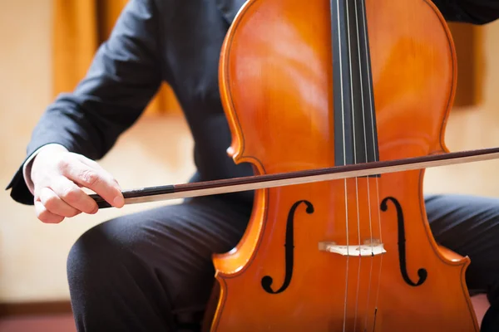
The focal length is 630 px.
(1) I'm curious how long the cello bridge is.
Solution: ~8.8 cm
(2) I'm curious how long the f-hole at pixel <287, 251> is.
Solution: ~12.7 cm
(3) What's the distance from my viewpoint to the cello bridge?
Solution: ~82.1 cm
